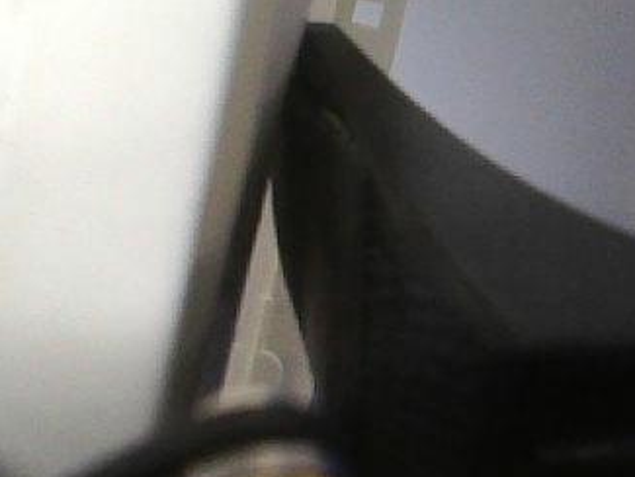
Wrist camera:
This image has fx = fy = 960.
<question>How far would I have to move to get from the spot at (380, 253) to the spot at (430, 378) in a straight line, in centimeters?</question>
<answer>A straight line from the spot at (380, 253) to the spot at (430, 378) would be 1.6 centimeters long.</answer>
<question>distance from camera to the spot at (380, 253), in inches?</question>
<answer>From the lens, the spot at (380, 253) is about 3.2 inches away.</answer>
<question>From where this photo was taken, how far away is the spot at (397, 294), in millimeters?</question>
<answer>From the lens, the spot at (397, 294) is about 74 millimeters away.</answer>
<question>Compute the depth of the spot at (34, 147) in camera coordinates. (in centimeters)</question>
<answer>Looking through the camera, the spot at (34, 147) is about 8.1 centimeters away.</answer>
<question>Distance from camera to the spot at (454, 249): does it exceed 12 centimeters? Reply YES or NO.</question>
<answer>NO</answer>
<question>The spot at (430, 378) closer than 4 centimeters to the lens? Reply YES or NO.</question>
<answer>NO</answer>
